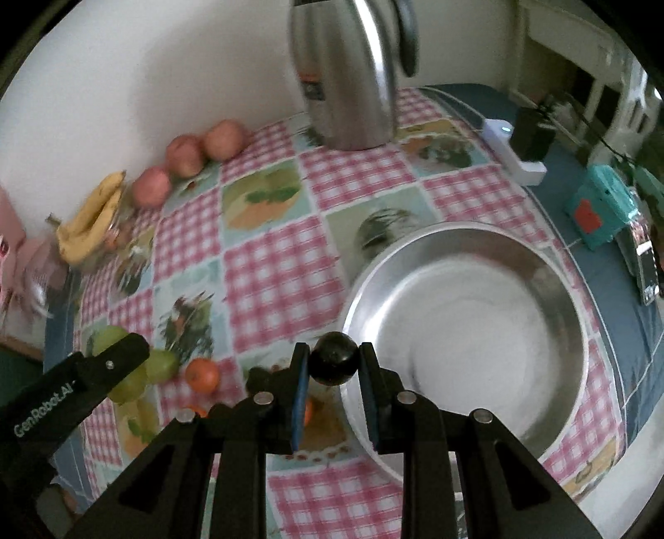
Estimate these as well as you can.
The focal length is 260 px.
| deeper of pixel x=297, y=195 and pixel x=389, y=312 | Pixel x=297, y=195 |
| more remote of pixel x=386, y=240 and pixel x=421, y=450 | Pixel x=386, y=240 |
| pixel x=379, y=224 ↔ pixel x=421, y=450 distance | 9.4 inches |
| which farther pixel x=379, y=224 vs pixel x=445, y=303 | Pixel x=379, y=224 |
| pixel x=162, y=402 range from camera | 9.1 inches |
| straight-line distance pixel x=297, y=195 to pixel x=389, y=312 | 7.1 inches |
